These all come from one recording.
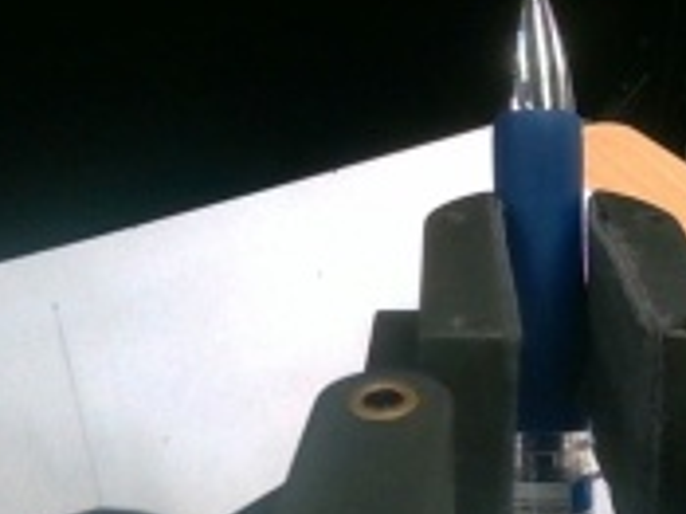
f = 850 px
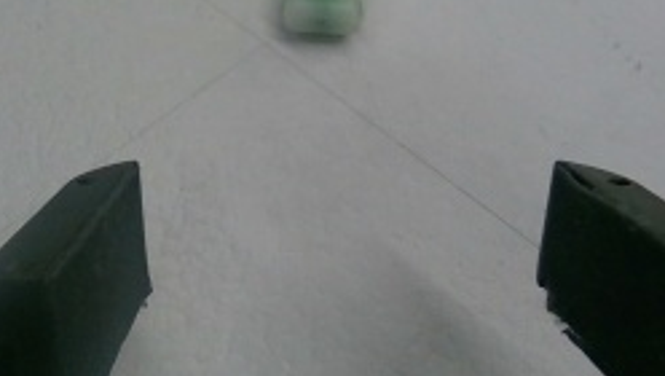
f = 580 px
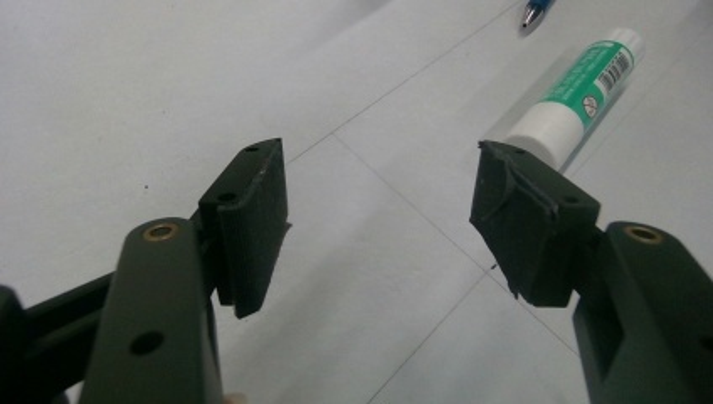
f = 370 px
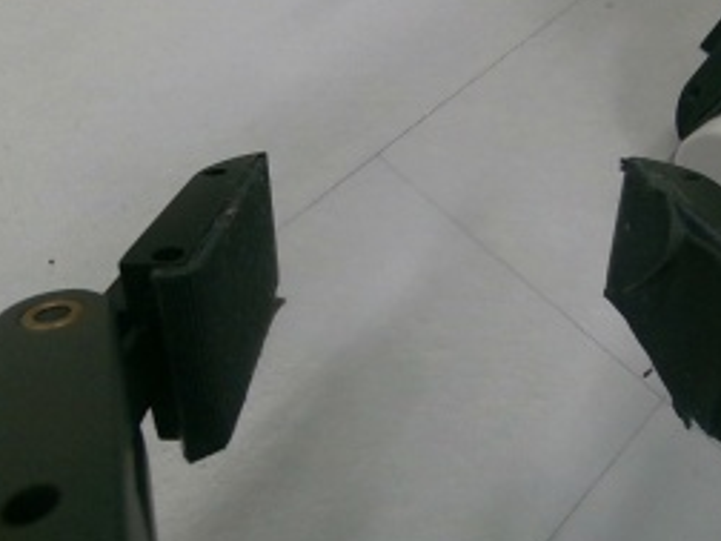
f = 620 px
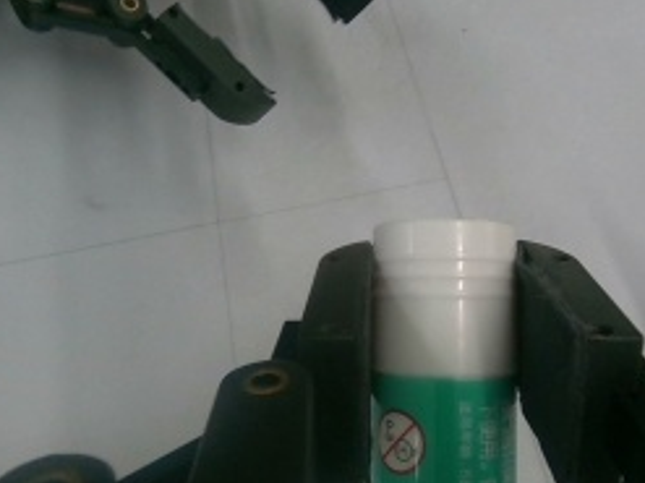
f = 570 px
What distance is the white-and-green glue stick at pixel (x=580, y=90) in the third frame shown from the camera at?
6.2 in
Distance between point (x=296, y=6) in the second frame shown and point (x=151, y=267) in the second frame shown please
3.2 in
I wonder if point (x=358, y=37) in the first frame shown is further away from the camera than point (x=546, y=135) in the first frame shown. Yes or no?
yes
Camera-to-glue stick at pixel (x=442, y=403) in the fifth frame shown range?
2.9 in
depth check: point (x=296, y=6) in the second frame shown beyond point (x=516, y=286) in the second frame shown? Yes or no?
yes
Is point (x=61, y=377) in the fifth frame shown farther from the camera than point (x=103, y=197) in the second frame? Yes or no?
yes
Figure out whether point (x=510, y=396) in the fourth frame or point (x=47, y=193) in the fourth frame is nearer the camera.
point (x=510, y=396) in the fourth frame
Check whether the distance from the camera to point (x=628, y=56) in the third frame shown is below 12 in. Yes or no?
yes
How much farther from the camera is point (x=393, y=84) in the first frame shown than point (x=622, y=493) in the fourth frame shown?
39.6 in
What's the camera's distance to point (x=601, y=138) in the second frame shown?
6.3 in
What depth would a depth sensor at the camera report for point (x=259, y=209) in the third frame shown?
3.3 in
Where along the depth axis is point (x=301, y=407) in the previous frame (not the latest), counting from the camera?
5.2 in
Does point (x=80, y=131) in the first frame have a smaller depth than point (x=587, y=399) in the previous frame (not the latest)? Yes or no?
no
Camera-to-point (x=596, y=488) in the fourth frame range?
4.9 in
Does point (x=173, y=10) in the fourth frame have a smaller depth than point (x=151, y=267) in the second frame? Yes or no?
no
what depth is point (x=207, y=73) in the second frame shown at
6.4 in
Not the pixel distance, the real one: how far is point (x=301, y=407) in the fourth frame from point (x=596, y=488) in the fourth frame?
2.5 in
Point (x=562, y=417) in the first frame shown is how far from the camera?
3.7 in
